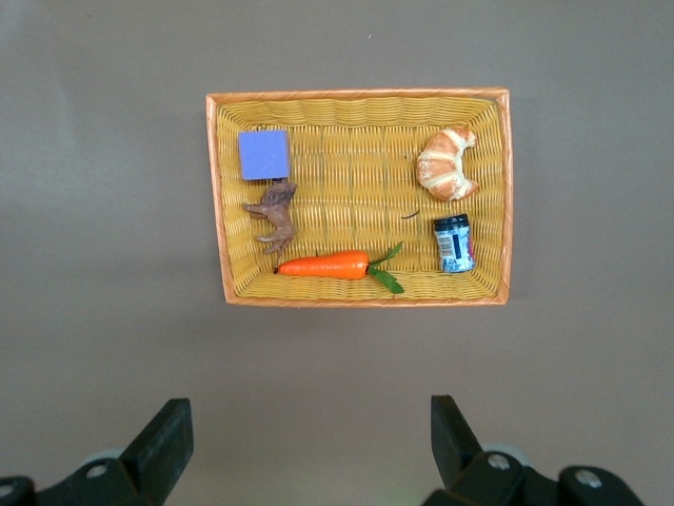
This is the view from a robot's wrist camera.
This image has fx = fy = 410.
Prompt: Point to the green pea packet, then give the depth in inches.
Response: I can't spot any green pea packet.

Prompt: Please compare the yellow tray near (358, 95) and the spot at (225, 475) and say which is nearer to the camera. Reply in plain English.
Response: It's the yellow tray near (358, 95).

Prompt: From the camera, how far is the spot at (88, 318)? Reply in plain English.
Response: It's roughly 25.0 in from the lens.

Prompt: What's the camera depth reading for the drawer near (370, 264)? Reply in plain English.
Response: I can't find the drawer in this picture.

